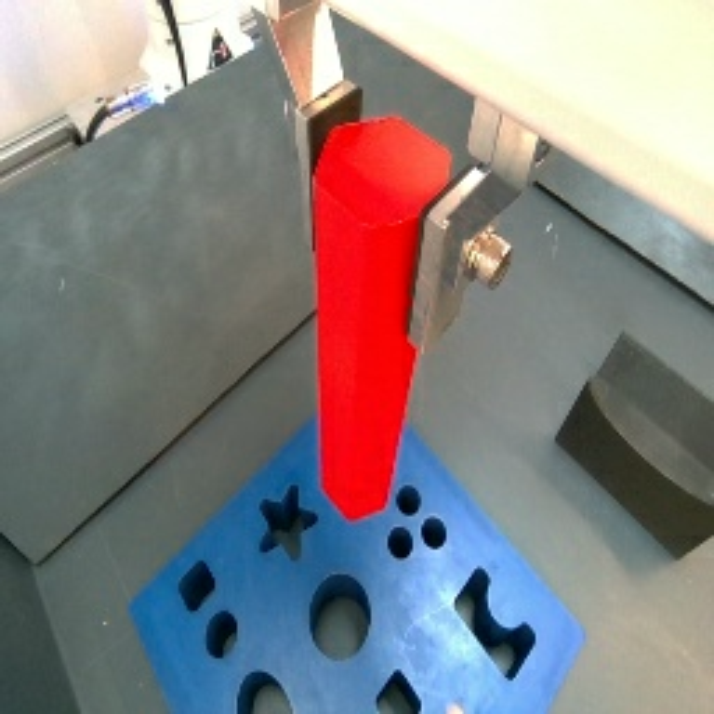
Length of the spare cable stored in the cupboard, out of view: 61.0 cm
Tell me the distance from the viewpoint to the spot at pixel column 132, row 651. No need to be exact.
Approximately 0.34 m.
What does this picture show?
It shows a gripper holding a red six-sided bar over a blue board with differently shaped holes cut into it.
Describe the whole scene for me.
A metal gripper holds a long red hexagonal bar upright above a blue board with holes of various shapes, including a star, circles and an irregular cutout. The board sits on a grey surface, with a dark block with a curved face off to the right. A grey panel stands on the left, and some white equipment and a cable are visible behind it.
Checking: how far is the red rod near column 369, row 308 from my camera right now? No need to be exact.
The red rod near column 369, row 308 sits about 0.14 m away.
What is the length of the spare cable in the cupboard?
The spare cable is 61.0 cm long.
